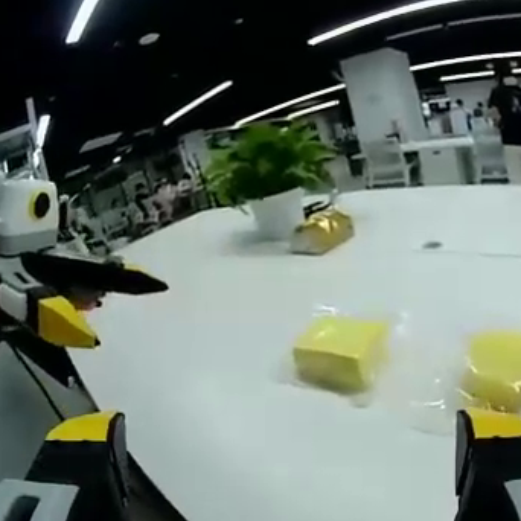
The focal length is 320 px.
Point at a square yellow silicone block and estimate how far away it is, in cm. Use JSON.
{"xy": [340, 352], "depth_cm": 31.5}
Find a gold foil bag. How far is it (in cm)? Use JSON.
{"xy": [326, 227], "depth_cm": 71.6}
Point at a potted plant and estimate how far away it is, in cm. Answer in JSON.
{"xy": [265, 172], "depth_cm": 80.6}
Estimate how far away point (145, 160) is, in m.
4.945
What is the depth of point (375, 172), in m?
3.455
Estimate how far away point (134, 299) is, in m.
0.786
